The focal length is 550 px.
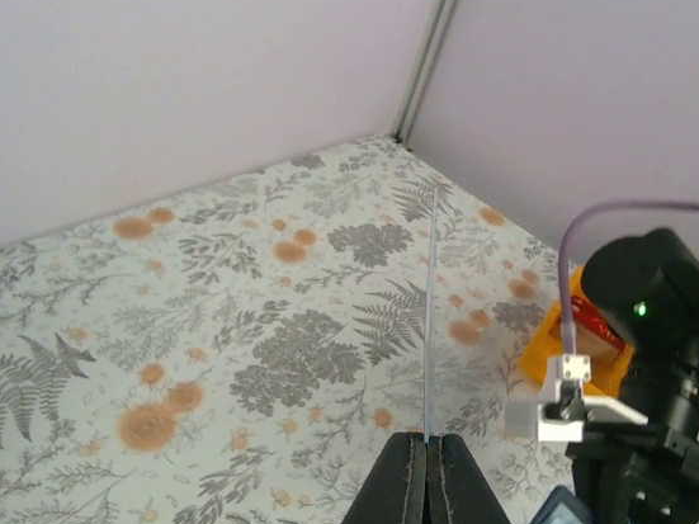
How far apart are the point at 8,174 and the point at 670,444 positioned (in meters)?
0.61

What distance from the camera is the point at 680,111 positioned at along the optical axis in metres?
0.73

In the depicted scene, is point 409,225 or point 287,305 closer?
point 287,305

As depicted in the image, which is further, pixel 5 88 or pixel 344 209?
pixel 344 209

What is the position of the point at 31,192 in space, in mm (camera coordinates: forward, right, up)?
(591, -317, 70)

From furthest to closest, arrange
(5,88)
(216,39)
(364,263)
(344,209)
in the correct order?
(344,209)
(364,263)
(216,39)
(5,88)

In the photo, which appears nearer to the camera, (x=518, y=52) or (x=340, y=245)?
(x=340, y=245)

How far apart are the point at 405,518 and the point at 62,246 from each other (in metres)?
0.64

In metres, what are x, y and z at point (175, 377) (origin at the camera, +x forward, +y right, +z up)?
(0.531, -0.159, -0.107)

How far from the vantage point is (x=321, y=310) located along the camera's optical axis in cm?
63.9

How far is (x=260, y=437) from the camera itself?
50.4 cm

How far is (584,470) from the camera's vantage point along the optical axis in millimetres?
353

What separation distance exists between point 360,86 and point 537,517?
71.9 centimetres

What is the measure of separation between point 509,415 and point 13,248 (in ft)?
1.72

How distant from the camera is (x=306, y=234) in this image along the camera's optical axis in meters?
0.74

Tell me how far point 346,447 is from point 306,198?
1.288 feet

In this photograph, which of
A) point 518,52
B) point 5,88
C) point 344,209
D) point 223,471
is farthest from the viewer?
point 518,52

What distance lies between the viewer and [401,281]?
2.334 feet

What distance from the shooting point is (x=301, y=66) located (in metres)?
0.76

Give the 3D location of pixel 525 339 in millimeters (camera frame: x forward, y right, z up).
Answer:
(682, 226, -99)

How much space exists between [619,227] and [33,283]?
2.625ft

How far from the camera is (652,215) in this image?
0.81 m

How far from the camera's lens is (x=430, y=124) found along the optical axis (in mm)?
1018
